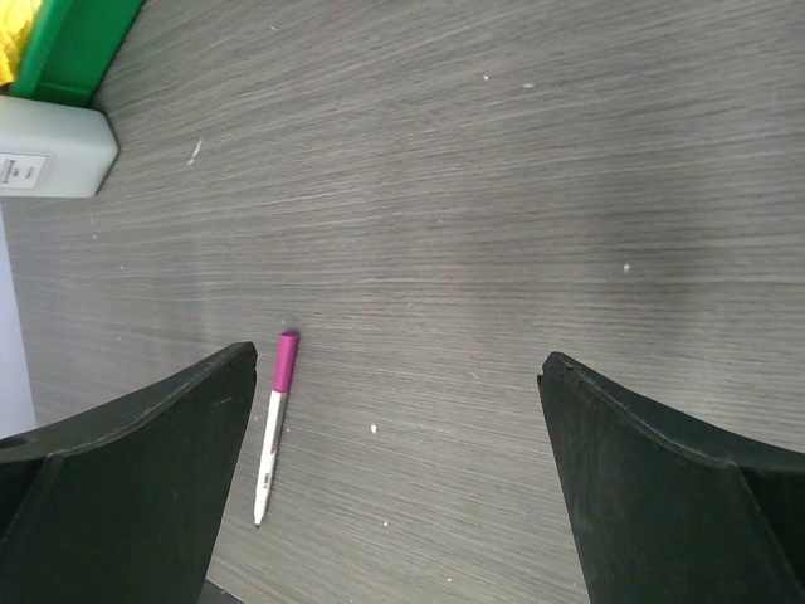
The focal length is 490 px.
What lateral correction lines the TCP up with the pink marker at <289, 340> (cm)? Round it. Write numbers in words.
Left: seven centimetres

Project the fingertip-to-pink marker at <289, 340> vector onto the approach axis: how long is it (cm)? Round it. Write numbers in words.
Ten centimetres

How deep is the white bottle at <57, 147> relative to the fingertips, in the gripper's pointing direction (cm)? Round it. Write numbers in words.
Twenty-six centimetres

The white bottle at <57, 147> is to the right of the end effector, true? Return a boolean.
False

